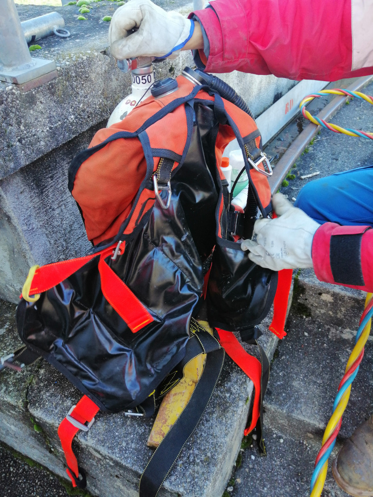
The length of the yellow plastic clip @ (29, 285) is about 0.055m.
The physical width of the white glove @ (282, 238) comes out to 0.118m.
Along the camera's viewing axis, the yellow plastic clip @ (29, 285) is 0.762m out.
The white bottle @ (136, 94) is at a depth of 0.890m.
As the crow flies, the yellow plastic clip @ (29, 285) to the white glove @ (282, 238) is 0.418m.
